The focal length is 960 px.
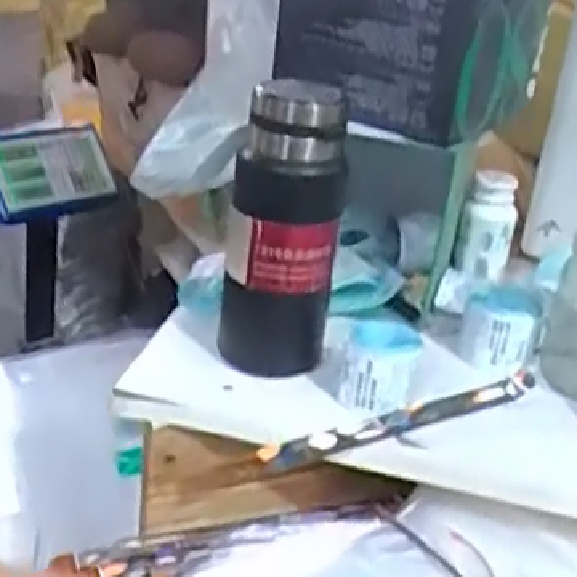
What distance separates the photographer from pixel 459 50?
0.712 metres

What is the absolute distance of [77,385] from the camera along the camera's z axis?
1223 millimetres

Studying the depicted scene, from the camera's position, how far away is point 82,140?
61.98 inches

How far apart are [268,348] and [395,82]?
230 millimetres

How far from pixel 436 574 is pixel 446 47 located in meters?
0.375

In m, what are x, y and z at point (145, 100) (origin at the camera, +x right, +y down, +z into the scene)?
(-0.234, -0.307, 1.554)

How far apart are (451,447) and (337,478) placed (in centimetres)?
13.0

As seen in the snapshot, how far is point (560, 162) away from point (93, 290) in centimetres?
127.9

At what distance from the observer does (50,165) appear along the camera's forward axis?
1580 millimetres

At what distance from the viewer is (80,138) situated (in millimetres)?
1573

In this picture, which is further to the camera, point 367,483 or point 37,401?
point 37,401

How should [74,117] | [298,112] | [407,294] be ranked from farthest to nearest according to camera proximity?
1. [74,117]
2. [407,294]
3. [298,112]

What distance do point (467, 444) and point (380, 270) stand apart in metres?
0.220

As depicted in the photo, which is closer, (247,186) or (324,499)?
(247,186)

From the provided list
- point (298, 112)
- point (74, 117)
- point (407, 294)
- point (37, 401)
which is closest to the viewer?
point (298, 112)

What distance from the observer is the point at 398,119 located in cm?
76.3

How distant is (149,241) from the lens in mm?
2160

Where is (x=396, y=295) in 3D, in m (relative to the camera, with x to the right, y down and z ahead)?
(0.093, 0.006, 0.830)

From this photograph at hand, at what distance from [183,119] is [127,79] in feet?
0.879

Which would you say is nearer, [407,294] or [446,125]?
[446,125]

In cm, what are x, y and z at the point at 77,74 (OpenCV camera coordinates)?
(-40.4, -41.0, 182.2)

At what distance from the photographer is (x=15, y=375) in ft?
4.045

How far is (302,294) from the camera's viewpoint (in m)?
0.695
